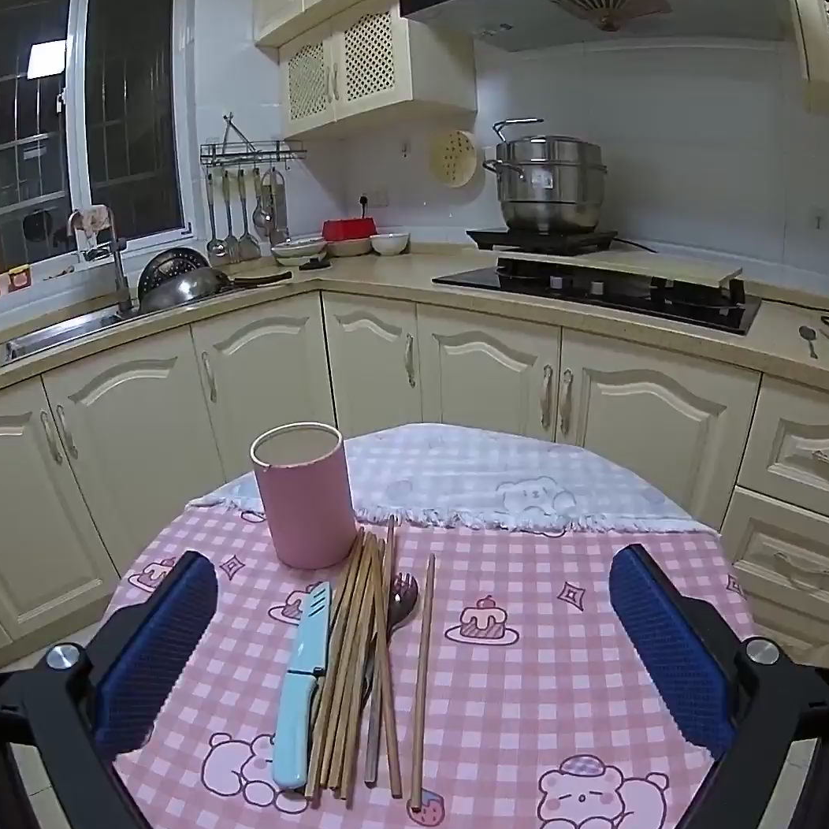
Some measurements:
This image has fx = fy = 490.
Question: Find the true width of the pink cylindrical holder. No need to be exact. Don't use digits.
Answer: eight centimetres

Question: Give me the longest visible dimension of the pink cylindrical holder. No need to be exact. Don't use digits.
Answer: fourteen centimetres

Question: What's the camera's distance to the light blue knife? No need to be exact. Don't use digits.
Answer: thirty-two centimetres

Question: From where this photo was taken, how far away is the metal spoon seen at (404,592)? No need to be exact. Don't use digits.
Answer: thirty-nine centimetres

